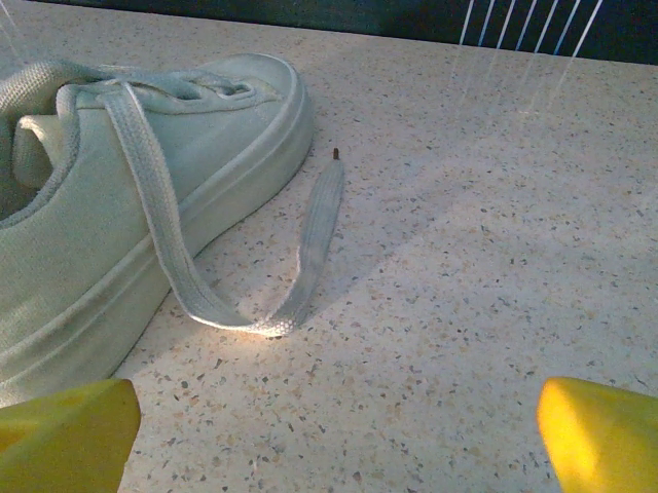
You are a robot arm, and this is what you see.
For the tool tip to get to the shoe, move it eight centimetres to the left, three centimetres up and eight centimetres forward.
